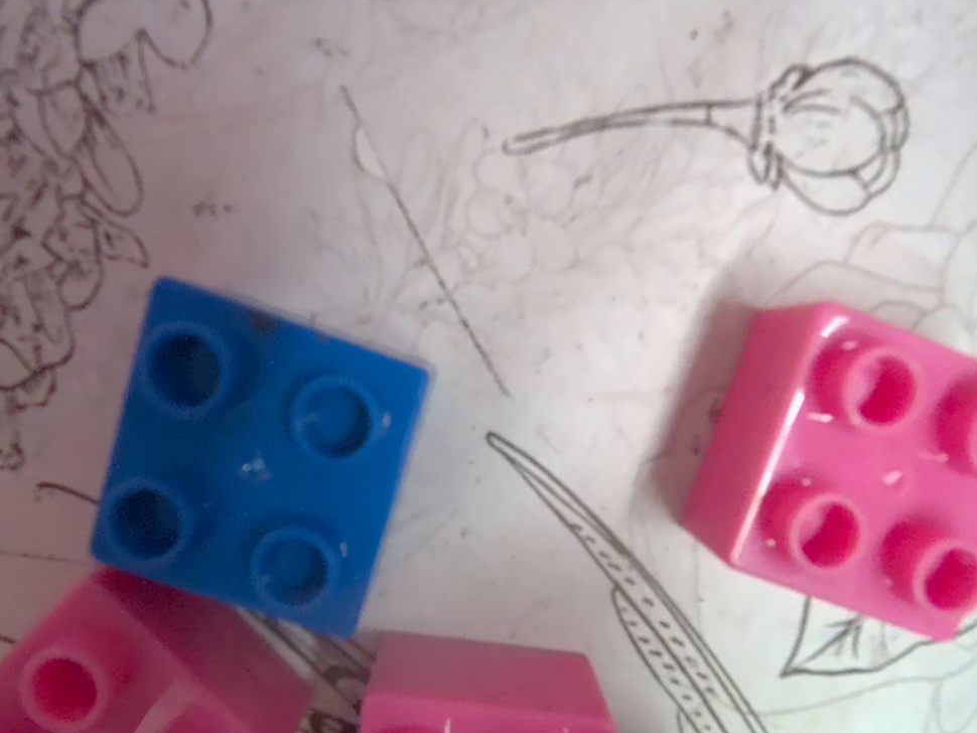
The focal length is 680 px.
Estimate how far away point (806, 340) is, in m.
0.08
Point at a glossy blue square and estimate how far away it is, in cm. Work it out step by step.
Location: (269, 415)
Edges: (121, 417), (393, 500)
Span in pixels = sqrt((393 - 121)**2 + (500 - 417)**2) = 284 px
Actual span ~ 3.1 cm
Distance = focal length * actual span / span in pixels = 680 * 3.1 / 284 = 7.4 cm
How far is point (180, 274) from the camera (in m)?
0.09
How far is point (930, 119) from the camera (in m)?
0.09
